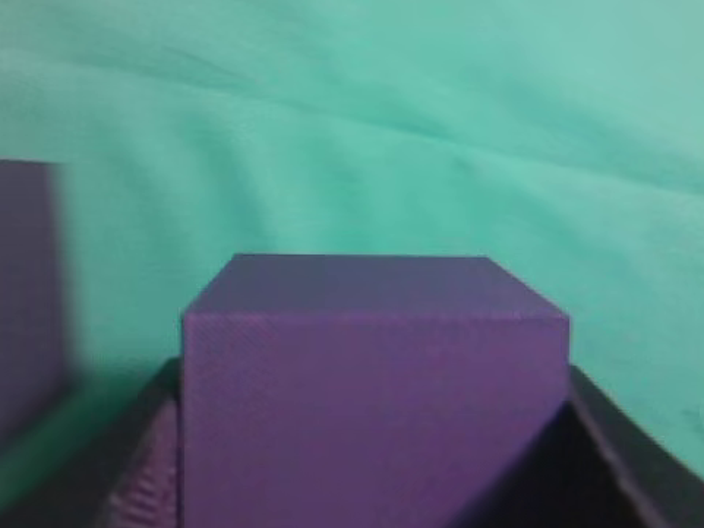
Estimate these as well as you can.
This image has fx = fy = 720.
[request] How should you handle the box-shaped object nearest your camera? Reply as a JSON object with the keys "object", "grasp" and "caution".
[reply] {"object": "purple block", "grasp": "grip two opposite flat sides evenly", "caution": "use moderate force and avoid bumping the dark object to the left"}
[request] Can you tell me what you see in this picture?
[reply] A purple block-shaped object is close to the camera in front of a wrinkled teal-green surface, with part of another dark, blocky object at the left edge and dark shapes in the lower corners.
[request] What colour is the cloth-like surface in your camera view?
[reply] Teal green
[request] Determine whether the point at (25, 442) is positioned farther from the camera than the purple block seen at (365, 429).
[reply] yes
